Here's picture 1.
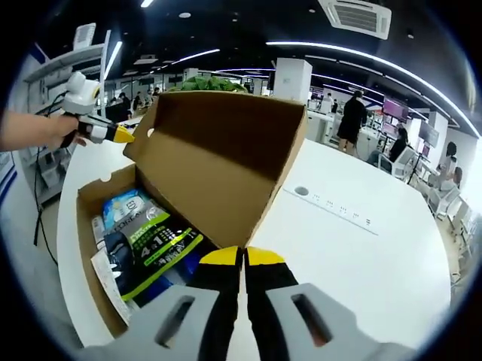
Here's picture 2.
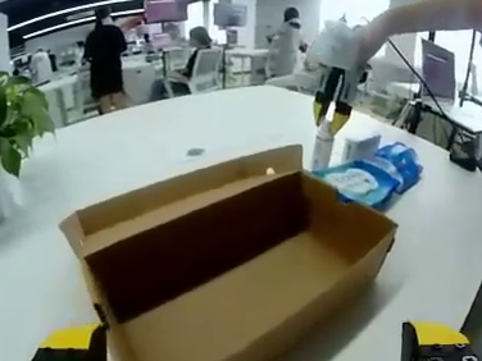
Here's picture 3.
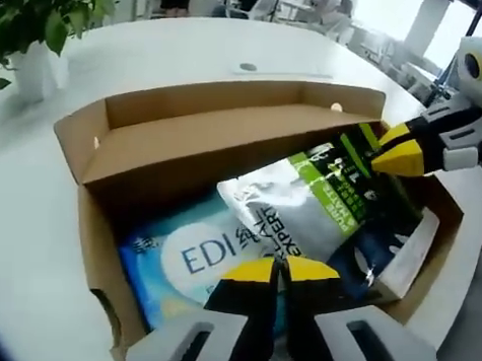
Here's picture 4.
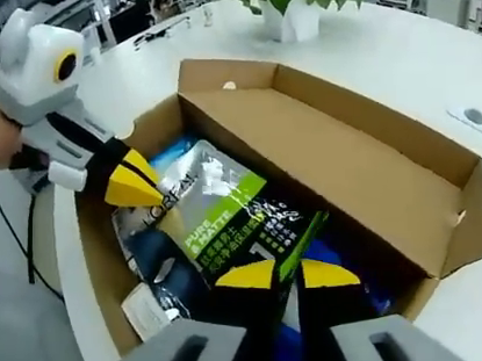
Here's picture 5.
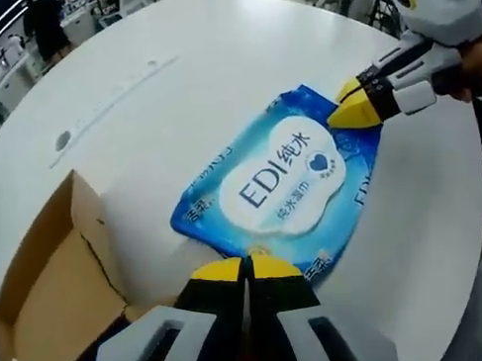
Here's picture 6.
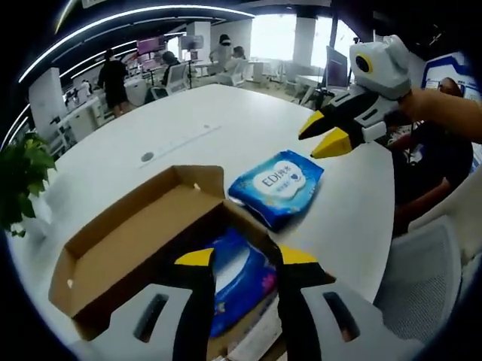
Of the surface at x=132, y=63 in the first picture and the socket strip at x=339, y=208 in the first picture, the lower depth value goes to the socket strip at x=339, y=208 in the first picture.
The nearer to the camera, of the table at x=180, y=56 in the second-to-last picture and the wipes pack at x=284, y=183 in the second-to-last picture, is the wipes pack.
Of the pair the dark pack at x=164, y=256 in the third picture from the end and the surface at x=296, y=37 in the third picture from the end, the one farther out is the surface at x=296, y=37 in the third picture from the end.
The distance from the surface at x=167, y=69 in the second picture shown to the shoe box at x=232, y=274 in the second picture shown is 11.4ft.
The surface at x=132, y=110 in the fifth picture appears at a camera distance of 0.8ft.
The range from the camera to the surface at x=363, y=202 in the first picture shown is 1.3ft.
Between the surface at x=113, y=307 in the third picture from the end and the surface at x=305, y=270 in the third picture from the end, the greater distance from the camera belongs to the surface at x=113, y=307 in the third picture from the end.
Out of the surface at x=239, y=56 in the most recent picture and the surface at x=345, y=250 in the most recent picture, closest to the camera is the surface at x=345, y=250 in the most recent picture.
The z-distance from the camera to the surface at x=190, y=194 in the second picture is 1.4ft.
